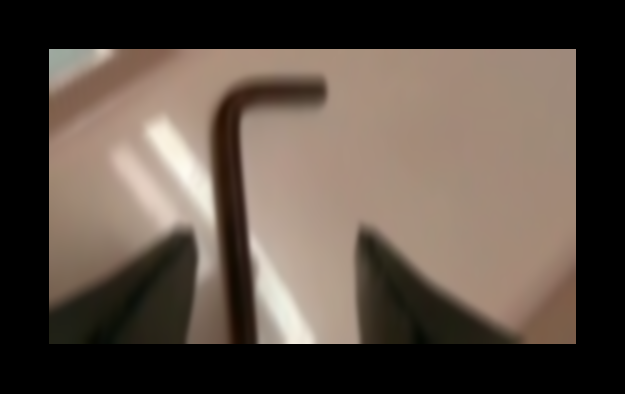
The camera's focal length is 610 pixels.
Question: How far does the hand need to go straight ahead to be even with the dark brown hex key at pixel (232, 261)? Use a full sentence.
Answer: The axial distance from the jaws to the dark brown hex key at pixel (232, 261) is 2.1 centimeters.

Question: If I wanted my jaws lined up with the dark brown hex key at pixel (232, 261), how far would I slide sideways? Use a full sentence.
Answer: Seen from the wrist camera, the dark brown hex key at pixel (232, 261) is offset from the fingertips by 1.6 centimeters to the left.

